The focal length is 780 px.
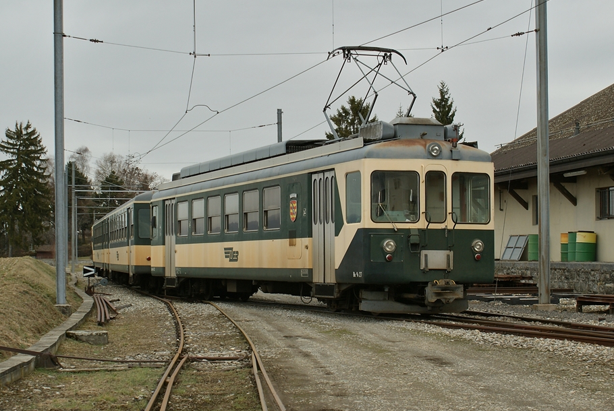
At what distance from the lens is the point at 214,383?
772 centimetres

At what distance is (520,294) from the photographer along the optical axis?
19979mm

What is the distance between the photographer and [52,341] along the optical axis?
32.0ft

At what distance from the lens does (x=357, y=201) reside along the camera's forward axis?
41.8 feet

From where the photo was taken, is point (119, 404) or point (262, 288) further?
point (262, 288)

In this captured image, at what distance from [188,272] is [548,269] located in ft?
28.4

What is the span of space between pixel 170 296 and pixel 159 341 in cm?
1130

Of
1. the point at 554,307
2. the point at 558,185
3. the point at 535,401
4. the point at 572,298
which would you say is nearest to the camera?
the point at 535,401

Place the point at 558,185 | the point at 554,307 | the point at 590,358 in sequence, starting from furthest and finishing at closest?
the point at 558,185 → the point at 554,307 → the point at 590,358

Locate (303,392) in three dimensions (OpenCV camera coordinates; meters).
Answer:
(-0.04, 1.71, 7.13)

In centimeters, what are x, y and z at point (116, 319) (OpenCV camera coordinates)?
(-375, 225, 1517)

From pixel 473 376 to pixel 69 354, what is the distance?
17.1ft

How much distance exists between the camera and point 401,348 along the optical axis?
9759 millimetres

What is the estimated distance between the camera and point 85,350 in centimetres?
1053

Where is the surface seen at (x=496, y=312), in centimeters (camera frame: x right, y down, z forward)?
(345, 196, 1429)

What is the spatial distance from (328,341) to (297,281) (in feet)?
13.6

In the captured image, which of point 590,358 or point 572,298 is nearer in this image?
point 590,358

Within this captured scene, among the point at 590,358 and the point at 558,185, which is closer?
the point at 590,358

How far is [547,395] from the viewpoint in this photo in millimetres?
6860

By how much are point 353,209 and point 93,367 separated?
540 centimetres

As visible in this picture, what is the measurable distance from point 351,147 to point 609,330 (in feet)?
16.2

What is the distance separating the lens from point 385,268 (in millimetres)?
12537

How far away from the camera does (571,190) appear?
77.0 ft
